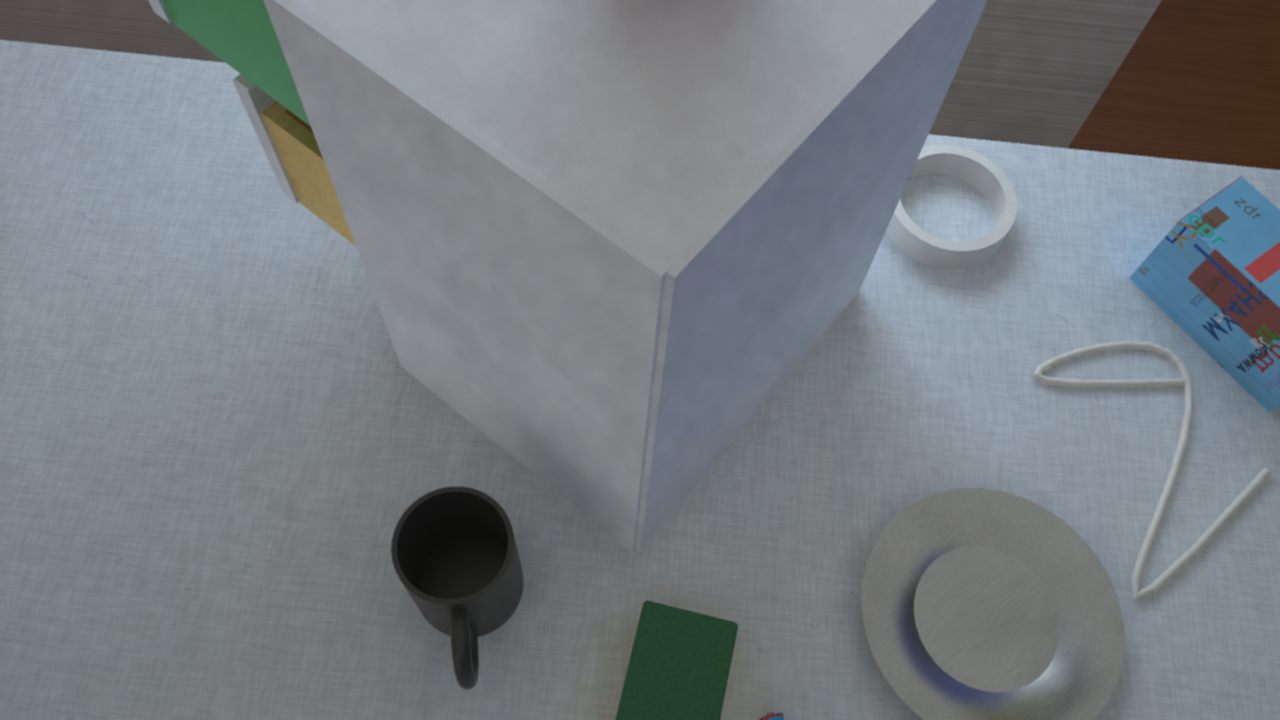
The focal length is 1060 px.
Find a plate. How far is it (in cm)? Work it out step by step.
Location: (991, 611)
Edges: (861, 604), (1119, 604)
Span in pixels = 1119 - 861 = 258 px
Real span ≈ 15.6 cm
Depth = focal length * real span / span in pixels = 1060 * 15.6 / 258 = 64.1 cm
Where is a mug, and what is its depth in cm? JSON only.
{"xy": [459, 563], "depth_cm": 64.1}
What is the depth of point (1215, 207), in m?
0.69
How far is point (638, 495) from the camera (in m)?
0.56
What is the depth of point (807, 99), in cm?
39.4
